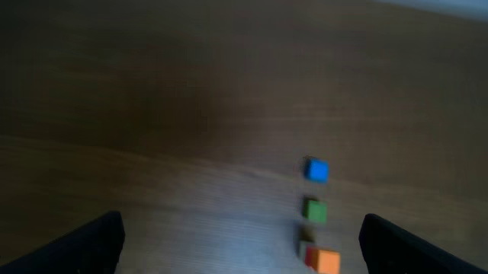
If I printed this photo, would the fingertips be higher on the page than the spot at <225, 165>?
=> No.
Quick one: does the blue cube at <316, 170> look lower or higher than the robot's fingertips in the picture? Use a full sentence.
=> The blue cube at <316, 170> is higher in the picture.
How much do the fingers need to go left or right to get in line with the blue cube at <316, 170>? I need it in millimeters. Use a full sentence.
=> Lining my fingers up with the blue cube at <316, 170> takes a sideways move of 105mm to the right.
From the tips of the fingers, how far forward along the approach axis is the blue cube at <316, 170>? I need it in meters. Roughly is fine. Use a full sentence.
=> Looking down the gripper's axis, the fingertips are behind the blue cube at <316, 170> by 0.26m.
